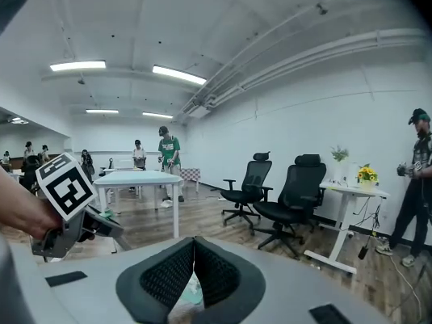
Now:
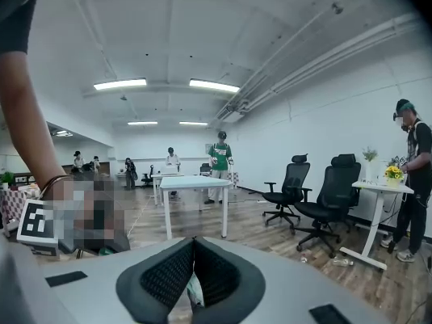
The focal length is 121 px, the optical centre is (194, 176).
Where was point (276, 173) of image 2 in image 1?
[236, 171]
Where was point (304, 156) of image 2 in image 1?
[266, 154]
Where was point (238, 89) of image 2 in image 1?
[205, 81]
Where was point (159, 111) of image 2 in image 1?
[121, 100]
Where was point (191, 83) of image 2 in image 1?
[155, 70]
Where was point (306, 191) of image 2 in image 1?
[266, 189]
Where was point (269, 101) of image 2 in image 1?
[236, 98]
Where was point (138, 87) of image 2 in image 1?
[98, 71]
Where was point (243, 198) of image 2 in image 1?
[205, 195]
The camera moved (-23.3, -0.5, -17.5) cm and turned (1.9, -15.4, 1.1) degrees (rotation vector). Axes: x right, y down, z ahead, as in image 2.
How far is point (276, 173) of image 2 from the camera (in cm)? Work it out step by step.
In image 1: (236, 171)
Lens distortion: too large to triangulate
Estimated depth ≈ 310.5 cm
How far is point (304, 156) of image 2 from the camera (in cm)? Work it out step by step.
In image 1: (266, 154)
Lens distortion: too large to triangulate
Estimated depth ≈ 164.4 cm
